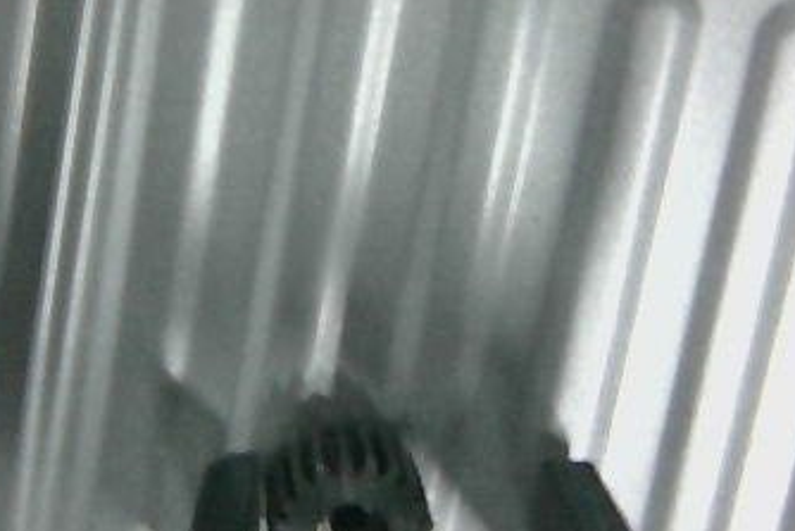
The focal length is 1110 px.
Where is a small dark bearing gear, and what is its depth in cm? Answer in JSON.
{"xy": [346, 508], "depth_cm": 14.5}
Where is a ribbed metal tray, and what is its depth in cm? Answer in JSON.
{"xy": [531, 75], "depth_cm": 14.6}
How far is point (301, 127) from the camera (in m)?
0.145
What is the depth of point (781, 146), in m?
0.149
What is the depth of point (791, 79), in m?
0.148
